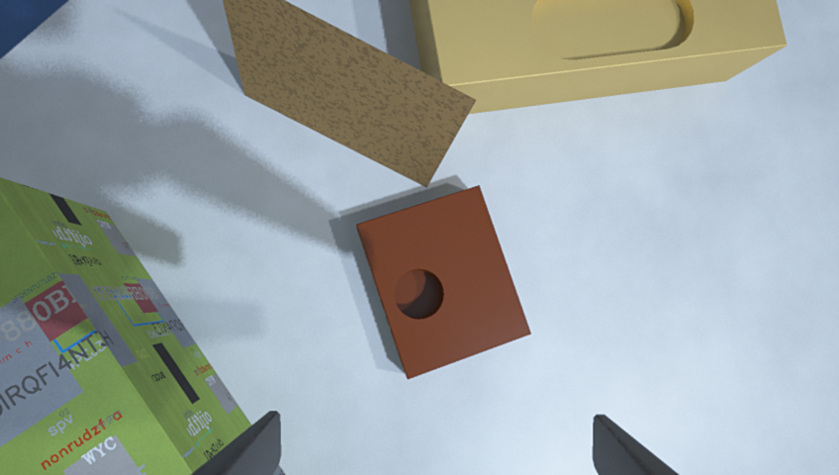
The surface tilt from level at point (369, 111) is 79 degrees.
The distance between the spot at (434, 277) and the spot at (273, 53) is 5.0 inches.
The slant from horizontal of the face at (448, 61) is 0 degrees.
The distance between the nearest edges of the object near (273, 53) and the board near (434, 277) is 0.4 inches.
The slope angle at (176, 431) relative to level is 90 degrees.
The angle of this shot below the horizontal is 81 degrees.
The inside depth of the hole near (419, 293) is 0.6 inches.
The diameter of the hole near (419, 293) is 1.0 inches.
